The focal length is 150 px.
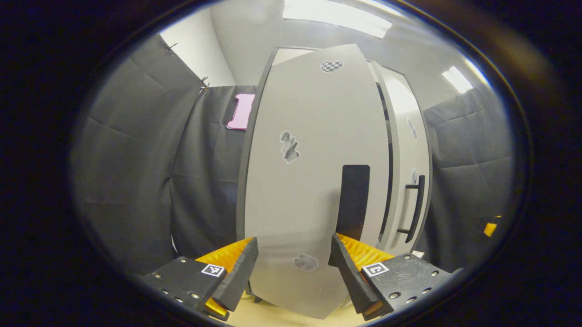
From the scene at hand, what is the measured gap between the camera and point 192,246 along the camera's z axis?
739 millimetres

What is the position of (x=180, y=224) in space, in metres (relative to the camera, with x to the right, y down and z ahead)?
(-0.796, 0.478, 0.738)

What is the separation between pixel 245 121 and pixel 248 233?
915 millimetres

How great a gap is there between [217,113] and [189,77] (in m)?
0.50

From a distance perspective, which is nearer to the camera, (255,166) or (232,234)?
(255,166)

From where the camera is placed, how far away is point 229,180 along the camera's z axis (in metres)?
0.92

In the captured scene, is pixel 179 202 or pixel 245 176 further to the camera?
pixel 179 202

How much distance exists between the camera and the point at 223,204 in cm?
88.4

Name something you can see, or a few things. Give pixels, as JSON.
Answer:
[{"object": "shoe cabinet", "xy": [400, 150]}, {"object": "black handle plate", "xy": [353, 200]}]

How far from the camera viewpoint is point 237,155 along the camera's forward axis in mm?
963

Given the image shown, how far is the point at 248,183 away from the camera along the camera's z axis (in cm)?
34.3

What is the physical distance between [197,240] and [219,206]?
0.38 metres

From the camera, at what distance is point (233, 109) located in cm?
101.0

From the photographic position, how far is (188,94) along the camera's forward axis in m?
0.83

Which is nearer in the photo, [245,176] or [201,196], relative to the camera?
[245,176]

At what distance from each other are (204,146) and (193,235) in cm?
75.6

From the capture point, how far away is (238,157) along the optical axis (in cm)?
96.3

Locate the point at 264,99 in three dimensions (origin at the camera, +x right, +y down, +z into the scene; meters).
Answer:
(-0.076, -0.215, 0.370)
